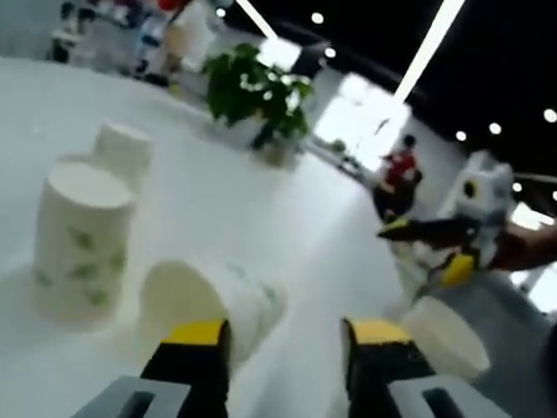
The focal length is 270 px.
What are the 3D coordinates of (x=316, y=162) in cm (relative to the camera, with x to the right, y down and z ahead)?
(23.2, -28.1, 159.4)

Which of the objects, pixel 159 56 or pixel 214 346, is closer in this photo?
pixel 214 346

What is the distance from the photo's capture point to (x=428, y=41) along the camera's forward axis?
2.16m

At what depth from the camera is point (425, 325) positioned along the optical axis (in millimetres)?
127

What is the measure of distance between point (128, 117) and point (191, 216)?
351 millimetres

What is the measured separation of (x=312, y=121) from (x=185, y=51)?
4196mm

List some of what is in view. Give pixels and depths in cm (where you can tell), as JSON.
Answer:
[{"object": "upside-down cup", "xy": [80, 240], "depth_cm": 9.6}, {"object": "tipped cup", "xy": [209, 297]}]

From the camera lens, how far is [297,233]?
436mm

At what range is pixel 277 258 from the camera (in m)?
0.33

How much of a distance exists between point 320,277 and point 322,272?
1.8cm

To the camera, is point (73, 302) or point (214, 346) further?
point (73, 302)

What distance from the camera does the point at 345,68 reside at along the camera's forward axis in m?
4.79

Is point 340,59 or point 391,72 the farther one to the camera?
point 340,59

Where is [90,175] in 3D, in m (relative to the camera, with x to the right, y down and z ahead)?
(-0.098, -0.017, 0.112)

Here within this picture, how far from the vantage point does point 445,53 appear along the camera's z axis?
2.69 metres

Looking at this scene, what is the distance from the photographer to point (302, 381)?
17.4 centimetres

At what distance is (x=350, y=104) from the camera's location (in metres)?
4.88

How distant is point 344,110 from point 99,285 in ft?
17.70
